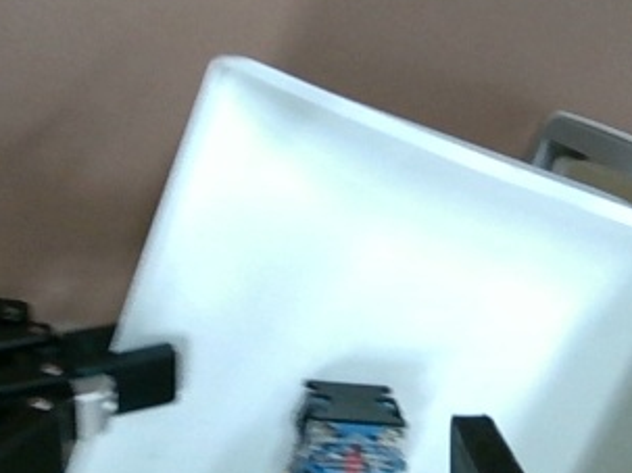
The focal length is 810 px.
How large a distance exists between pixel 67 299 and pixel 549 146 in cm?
22.6

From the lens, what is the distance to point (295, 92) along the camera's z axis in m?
0.245

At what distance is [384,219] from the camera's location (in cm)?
28.6

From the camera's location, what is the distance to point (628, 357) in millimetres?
300

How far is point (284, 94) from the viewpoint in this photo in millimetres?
258

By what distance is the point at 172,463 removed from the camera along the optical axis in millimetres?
306

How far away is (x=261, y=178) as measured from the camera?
27.5 cm

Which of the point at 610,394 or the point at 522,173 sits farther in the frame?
the point at 610,394

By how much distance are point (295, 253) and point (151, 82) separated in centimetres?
10.7

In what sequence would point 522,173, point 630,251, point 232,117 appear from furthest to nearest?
point 630,251 > point 232,117 > point 522,173

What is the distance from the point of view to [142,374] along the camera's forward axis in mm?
275

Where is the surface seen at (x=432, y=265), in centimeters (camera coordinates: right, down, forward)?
(4.1, 1.0, 29.5)

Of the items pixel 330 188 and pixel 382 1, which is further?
pixel 382 1

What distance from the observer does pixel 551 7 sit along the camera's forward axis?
348 mm

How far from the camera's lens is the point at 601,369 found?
12.07 inches

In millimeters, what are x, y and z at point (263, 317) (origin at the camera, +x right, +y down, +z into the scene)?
(-19, 28, 293)

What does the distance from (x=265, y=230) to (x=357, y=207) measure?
33mm

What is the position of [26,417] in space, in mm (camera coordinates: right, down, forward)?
(-87, 54, 244)

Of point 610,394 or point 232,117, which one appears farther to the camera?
point 610,394

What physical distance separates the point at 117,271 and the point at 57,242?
0.030 meters

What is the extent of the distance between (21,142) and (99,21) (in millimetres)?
62

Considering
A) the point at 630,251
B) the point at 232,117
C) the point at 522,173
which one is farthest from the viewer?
the point at 630,251
